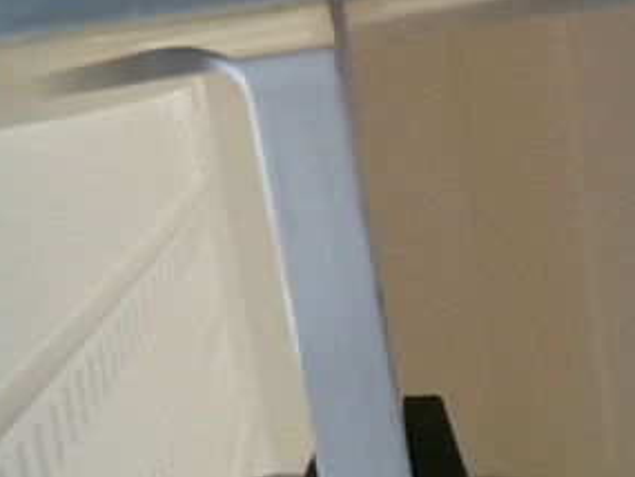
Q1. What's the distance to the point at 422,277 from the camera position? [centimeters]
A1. 25

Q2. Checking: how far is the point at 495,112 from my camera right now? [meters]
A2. 0.21

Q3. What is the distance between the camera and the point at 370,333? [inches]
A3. 4

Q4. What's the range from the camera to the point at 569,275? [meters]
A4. 0.21

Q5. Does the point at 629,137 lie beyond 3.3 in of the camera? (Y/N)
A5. Y.

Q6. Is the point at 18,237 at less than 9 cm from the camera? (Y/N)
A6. N.

